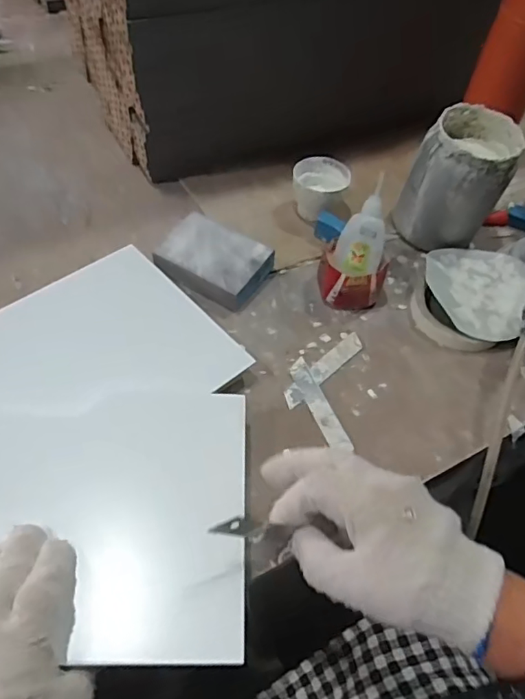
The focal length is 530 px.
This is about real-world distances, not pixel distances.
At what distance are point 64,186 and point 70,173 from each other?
2.4cm

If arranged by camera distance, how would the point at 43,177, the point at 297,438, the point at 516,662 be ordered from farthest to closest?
1. the point at 43,177
2. the point at 297,438
3. the point at 516,662

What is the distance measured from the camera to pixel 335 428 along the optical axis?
17.28 inches

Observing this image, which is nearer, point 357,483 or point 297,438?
point 357,483

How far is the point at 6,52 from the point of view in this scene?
76.1 centimetres

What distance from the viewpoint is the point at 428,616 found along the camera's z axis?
0.929 ft

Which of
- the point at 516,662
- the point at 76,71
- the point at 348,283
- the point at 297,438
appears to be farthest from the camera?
the point at 76,71

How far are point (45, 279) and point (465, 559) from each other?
1.415 ft

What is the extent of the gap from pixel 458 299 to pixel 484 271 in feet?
0.19

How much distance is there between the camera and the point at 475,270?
1.804 ft

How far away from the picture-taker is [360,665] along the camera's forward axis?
0.41 metres

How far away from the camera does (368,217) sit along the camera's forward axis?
0.49 meters

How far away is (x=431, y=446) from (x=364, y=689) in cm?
18.9

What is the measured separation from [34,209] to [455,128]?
1.480 feet

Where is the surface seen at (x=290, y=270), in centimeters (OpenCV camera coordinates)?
(2.9, -8.1, 54.8)

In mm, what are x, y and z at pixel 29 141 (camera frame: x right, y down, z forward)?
(-281, -252, 643)

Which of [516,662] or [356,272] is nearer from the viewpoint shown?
[516,662]

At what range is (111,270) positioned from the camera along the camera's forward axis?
47.3cm

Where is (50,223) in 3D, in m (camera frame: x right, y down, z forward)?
(-0.223, -0.132, 0.559)

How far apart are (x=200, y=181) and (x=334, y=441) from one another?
35.4cm

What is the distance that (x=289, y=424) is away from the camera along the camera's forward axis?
0.44 metres

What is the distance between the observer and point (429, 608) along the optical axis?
28.3 centimetres

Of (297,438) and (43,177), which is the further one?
(43,177)
